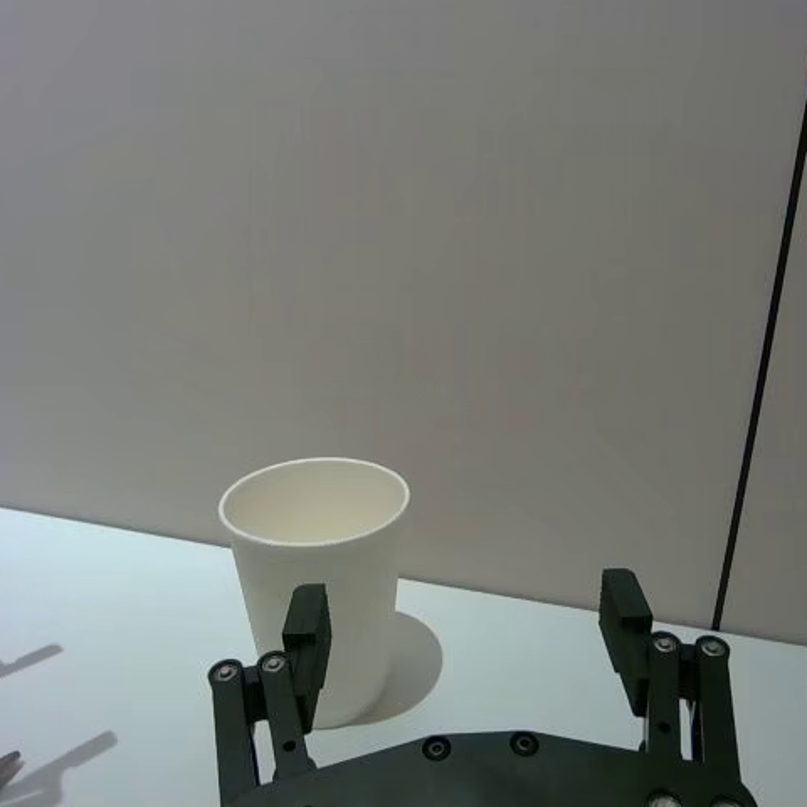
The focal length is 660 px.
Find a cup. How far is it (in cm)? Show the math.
Position in the image: (321, 520)
Edges: (302, 459), (369, 705)
Span in the image = √((369 − 302)² + (705 − 459)²) = 255 px
True span ≈ 13.3 cm
Distance = focal length × true span ÷ span in the image = 660 × 13.3 ÷ 255 = 34.4 cm
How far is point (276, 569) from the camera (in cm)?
28.3
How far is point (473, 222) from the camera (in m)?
0.35
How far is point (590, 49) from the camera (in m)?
0.31
